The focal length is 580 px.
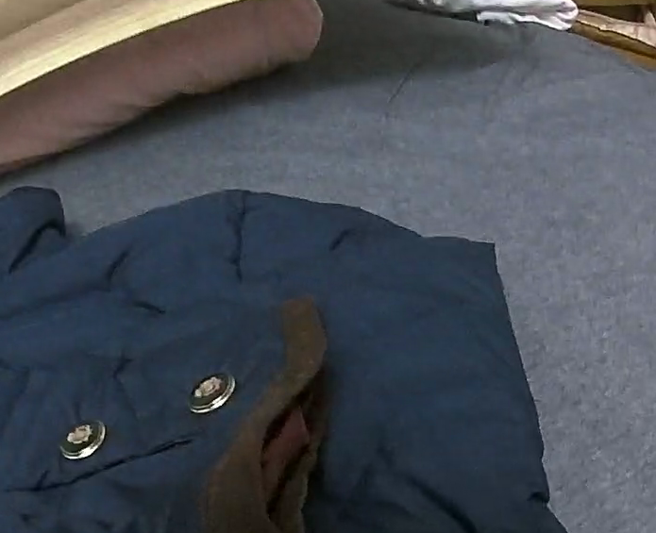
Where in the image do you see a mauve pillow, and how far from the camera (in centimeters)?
(146, 74), 46.6 centimeters

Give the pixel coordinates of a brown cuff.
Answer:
(260, 508)

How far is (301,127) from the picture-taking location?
43.0 centimetres

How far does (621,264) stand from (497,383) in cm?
16.2

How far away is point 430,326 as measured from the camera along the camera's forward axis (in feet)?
0.576

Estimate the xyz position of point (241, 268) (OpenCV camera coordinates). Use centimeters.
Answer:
(-3.4, 0.1, 22.6)

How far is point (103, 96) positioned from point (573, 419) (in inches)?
16.85

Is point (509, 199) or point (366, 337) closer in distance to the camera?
point (366, 337)

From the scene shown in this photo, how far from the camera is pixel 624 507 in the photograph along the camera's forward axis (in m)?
0.164

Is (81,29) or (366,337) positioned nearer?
(366,337)

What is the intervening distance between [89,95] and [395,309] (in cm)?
37.7

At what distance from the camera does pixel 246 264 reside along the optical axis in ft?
0.744

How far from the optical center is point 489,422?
14.5cm

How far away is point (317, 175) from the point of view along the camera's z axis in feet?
1.176

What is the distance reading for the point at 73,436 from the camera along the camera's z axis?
6.14 inches

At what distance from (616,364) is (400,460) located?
0.130 metres

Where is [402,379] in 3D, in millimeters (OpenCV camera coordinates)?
(21, 30, 159)

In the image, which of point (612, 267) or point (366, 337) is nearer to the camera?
point (366, 337)

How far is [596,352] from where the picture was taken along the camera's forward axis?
222mm
